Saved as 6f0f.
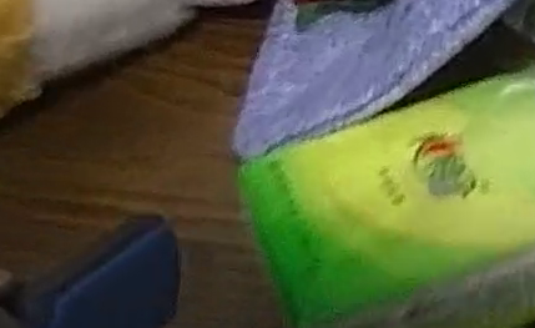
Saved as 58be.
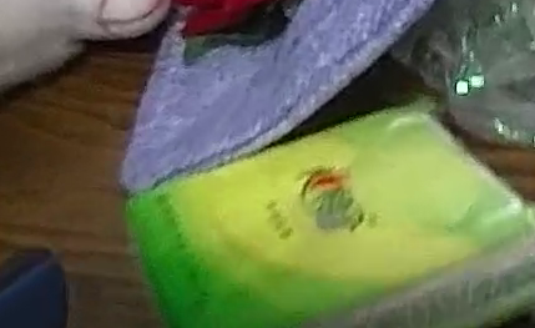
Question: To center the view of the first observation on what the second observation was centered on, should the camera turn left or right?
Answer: right

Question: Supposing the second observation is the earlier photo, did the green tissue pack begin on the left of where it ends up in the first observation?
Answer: yes

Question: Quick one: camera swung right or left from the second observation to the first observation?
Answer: left

